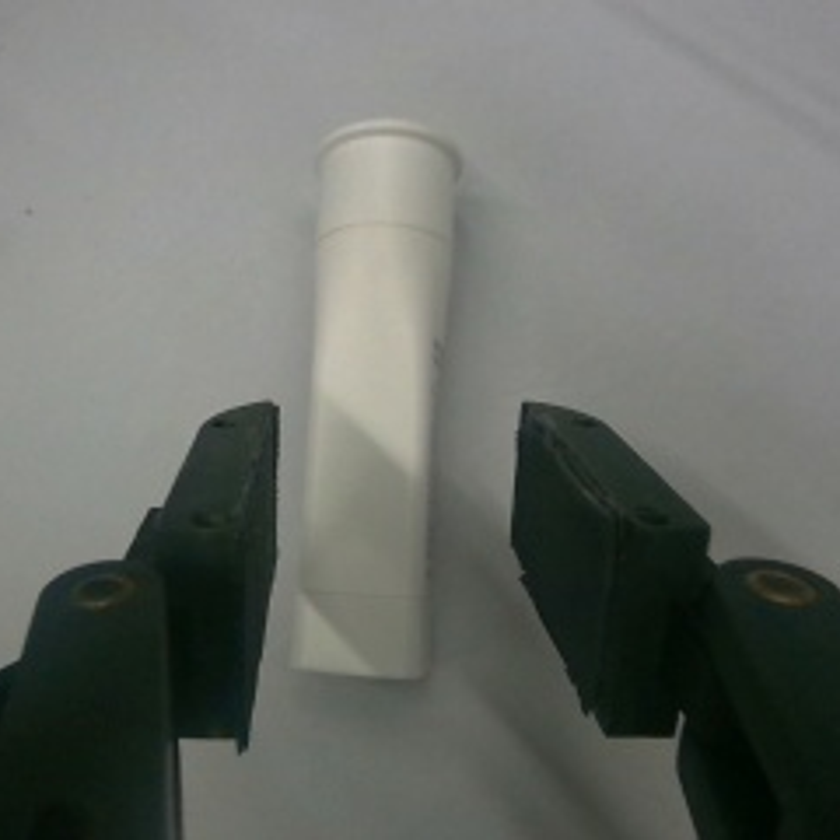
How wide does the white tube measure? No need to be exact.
2cm
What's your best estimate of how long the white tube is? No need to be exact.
9cm
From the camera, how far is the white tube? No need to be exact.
13cm
